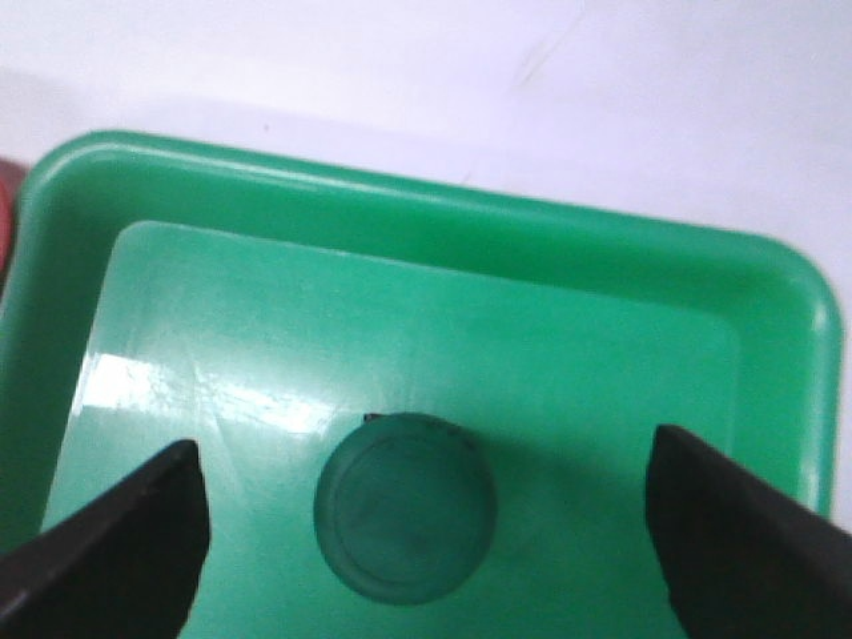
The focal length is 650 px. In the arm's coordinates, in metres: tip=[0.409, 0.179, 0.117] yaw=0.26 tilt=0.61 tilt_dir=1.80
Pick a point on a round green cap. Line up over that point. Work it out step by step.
Round green cap: pixel (406, 509)
Spot straight below the gripper: (435, 482)
Error right in the picture ≈ -0.007 m
Error up in the picture ≈ -0.005 m
Picture right, in the arm's axes = (cos(yaw), sin(yaw)) = (cos(0.26), sin(0.26)) = (0.966, 0.257)
Picture up, in the arm's axes = (-sin(yaw), cos(yaw)) = (-0.257, 0.966)
Move = error right * picture right + error up * picture up = -0.007 * (0.966, 0.257) + (-0.005) * (-0.257, 0.966) = (-0.005, -0.007) m
Goal = tip + move = (0.409, 0.179) + (-0.005, -0.007) = (0.404, 0.172) m
Length of the move = sqrt((-0.005)^2 + (-0.007)^2) = 0.009 m
Lined up to begin with (within 0.02 m)? 0.009 < 0.02, so yes
